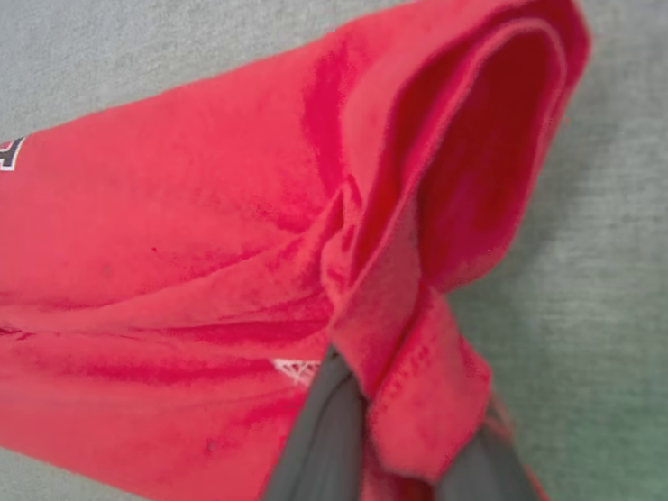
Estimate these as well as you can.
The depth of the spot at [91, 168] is 18.5 cm.
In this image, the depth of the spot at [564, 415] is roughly 9.2 cm.
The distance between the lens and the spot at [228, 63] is 15.7 cm.
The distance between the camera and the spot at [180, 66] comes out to 17.1 cm.
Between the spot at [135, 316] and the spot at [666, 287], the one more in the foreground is the spot at [666, 287].
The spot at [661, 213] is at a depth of 8.4 cm.
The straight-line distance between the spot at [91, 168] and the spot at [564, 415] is 18.6 cm.
